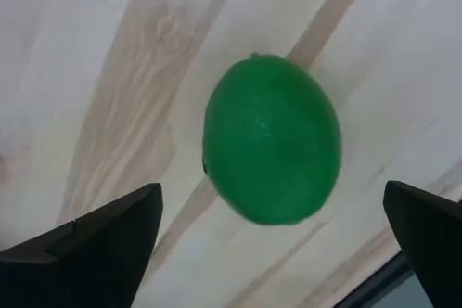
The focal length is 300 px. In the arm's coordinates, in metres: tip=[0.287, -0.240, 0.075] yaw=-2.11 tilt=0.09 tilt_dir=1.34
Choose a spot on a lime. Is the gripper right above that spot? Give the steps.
Lime: pixel (271, 139)
Where the gripper would land: (273, 167)
Error right in the image ≈ 0.000 m
Error up in the image ≈ 0.013 m
Image right, in the arm's axes = (cos(yaw), sin(yaw)) = (cos(-2.11), sin(-2.11)) = (-0.513, -0.858)
Image up, in the arm's axes = (-sin(yaw), cos(yaw)) = (0.858, -0.513)
Move = error right × image right + error up × image up = 0.000 × (-0.513, -0.858) + 0.013 × (0.858, -0.513) = (0.011, -0.007) m
New position = tip + move = (0.287, -0.240) + (0.011, -0.007) = (0.298, -0.247) m
Length of the move = √(0.011² + (-0.007)²) = 0.013 m
Lined up (within 0.02 m)? 0.013 < 0.02, so yes
